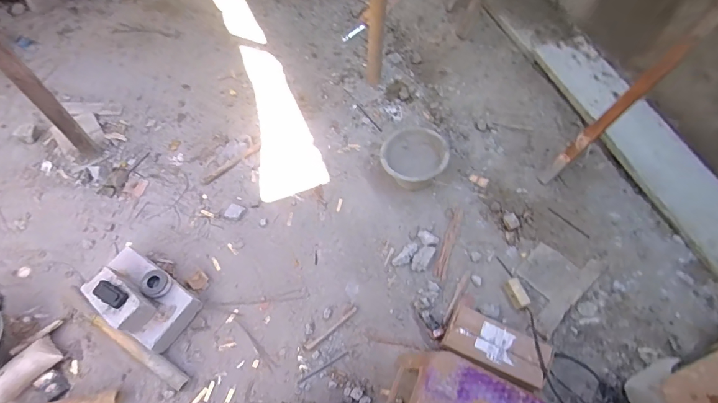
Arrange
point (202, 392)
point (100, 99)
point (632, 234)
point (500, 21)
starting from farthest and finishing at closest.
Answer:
point (500, 21) → point (100, 99) → point (632, 234) → point (202, 392)

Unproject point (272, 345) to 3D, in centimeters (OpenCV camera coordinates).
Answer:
(-28.5, 47.3, 127.8)

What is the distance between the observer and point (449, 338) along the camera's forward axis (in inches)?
48.51

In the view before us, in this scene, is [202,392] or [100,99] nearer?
[202,392]

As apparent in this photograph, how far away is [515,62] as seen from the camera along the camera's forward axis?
6.025 ft

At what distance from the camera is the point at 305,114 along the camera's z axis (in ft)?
5.67

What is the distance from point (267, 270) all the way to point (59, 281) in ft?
2.34

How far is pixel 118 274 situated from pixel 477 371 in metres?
1.08

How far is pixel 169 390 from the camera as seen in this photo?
3.953 ft

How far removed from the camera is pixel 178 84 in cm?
176.5

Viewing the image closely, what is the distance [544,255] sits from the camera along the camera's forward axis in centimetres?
143.8

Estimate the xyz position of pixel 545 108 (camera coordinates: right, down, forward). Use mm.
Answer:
(821, -410, 1713)

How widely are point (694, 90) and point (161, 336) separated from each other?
7.018 ft

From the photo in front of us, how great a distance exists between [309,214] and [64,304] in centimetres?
86.8

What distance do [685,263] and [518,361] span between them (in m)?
0.76

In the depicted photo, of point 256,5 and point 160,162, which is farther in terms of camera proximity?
point 256,5

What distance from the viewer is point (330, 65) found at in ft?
6.11

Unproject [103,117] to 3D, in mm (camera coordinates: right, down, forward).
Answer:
(-1082, -356, 1643)

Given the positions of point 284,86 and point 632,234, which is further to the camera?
point 284,86

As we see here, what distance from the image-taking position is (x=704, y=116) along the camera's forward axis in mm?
1499

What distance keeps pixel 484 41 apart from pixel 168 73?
4.945ft

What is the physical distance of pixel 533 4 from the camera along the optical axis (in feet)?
6.86

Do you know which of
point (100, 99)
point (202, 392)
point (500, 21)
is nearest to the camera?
point (202, 392)
